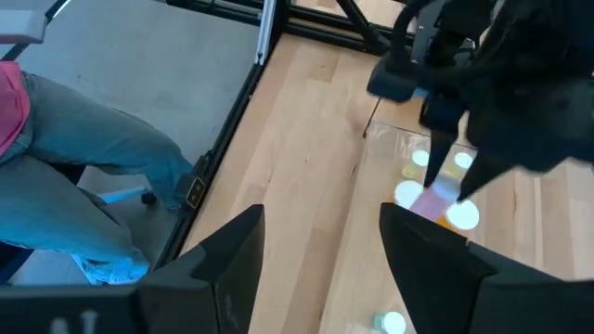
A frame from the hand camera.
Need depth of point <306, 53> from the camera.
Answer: Around 0.667m.
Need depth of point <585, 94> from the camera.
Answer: Around 0.152m.
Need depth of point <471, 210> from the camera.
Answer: Around 0.405m.
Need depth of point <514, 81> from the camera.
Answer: Around 0.174m.
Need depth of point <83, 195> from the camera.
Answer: Around 0.831m.
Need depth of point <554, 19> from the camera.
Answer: Around 0.162m.
